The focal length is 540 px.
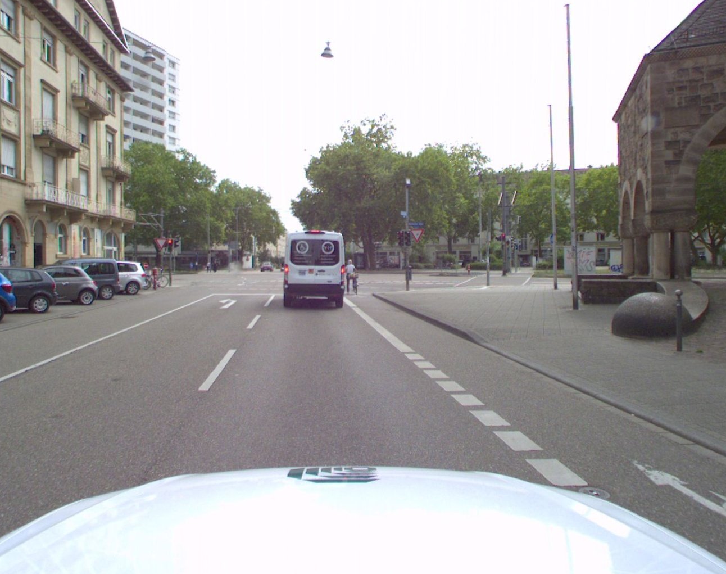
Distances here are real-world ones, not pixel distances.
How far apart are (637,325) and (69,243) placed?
3208 cm

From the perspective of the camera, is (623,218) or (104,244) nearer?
(623,218)

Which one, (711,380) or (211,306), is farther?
(211,306)

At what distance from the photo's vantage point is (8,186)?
82.8 feet

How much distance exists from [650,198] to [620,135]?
22.0 feet

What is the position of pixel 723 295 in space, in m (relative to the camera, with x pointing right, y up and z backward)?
(8.36, -0.15, -13.49)

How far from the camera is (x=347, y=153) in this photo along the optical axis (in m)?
69.5

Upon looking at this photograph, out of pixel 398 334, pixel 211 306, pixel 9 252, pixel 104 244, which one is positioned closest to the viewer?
pixel 398 334

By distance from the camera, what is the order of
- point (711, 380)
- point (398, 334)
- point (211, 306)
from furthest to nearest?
1. point (211, 306)
2. point (398, 334)
3. point (711, 380)

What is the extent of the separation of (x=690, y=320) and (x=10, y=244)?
29.9m

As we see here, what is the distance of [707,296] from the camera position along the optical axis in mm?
12294

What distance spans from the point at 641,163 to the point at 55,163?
98.5ft

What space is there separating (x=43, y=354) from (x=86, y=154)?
30.6 meters

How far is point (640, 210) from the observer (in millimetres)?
18246

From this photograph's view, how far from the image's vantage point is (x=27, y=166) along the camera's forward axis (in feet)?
88.9

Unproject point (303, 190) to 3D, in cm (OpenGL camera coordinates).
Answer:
(-874, 1357, -7594)

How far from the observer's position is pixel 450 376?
289 inches

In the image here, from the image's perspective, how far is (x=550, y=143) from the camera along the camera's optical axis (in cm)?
2369

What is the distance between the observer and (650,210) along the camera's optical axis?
612 inches

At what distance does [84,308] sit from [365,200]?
5726 centimetres

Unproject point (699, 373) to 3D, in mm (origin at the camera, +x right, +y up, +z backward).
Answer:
(4159, -1041, -7220)

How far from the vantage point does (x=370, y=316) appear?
1558 cm

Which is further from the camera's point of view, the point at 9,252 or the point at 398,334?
the point at 9,252
